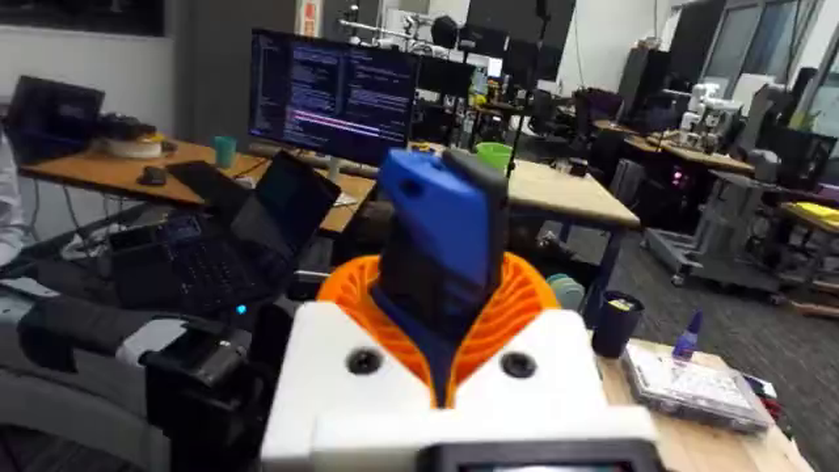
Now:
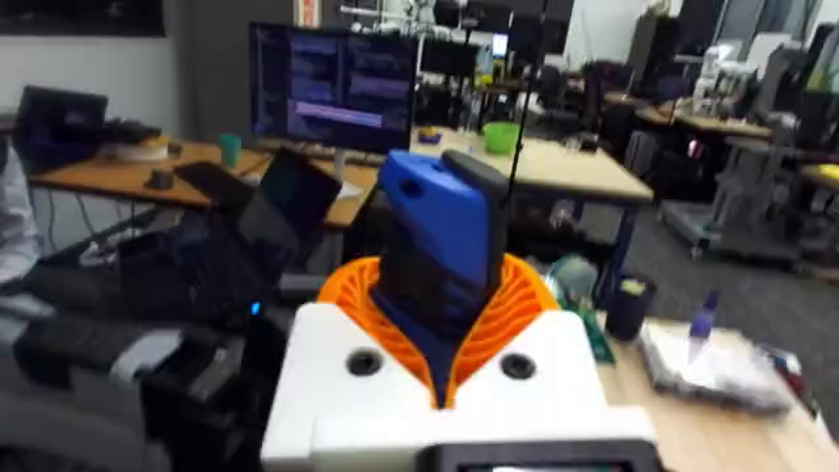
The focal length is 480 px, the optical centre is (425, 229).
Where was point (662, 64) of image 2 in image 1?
[651, 97]
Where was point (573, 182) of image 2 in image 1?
[563, 203]
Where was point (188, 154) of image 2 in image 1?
[181, 153]
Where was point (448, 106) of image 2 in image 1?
[442, 124]
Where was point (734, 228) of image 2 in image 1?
[715, 258]
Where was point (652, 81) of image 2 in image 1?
[640, 112]
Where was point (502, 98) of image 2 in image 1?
[495, 119]
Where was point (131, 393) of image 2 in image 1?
[137, 375]
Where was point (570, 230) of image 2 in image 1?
[557, 250]
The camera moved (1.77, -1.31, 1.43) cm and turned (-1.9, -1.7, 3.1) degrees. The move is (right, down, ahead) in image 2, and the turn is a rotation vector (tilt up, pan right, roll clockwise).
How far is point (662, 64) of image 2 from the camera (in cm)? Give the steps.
In image 1: (651, 97)
Lens distortion: small
Without the rotation = (651, 97) rotated by (1.9, 1.7, -3.1) degrees = (663, 65)
Disparity in x = 663 − 662 = 1 px, too small to triangulate
Depth ≈ 522.1 cm
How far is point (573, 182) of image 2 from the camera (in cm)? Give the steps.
In image 1: (563, 203)
Lens distortion: small
Without the rotation = (563, 203) rotated by (1.9, 1.7, -3.1) degrees = (577, 179)
Disparity in x = 577 − 573 = 4 px, too small to triangulate
Depth ≈ 202.5 cm
